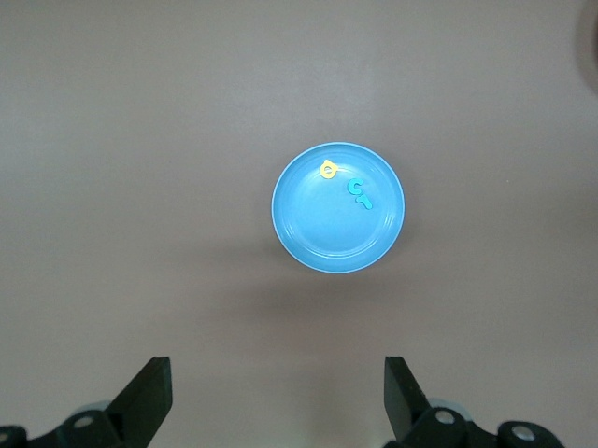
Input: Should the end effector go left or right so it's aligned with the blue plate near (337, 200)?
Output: right
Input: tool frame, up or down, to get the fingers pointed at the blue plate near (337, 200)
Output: Up
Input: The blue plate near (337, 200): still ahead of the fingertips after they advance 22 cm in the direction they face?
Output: Yes
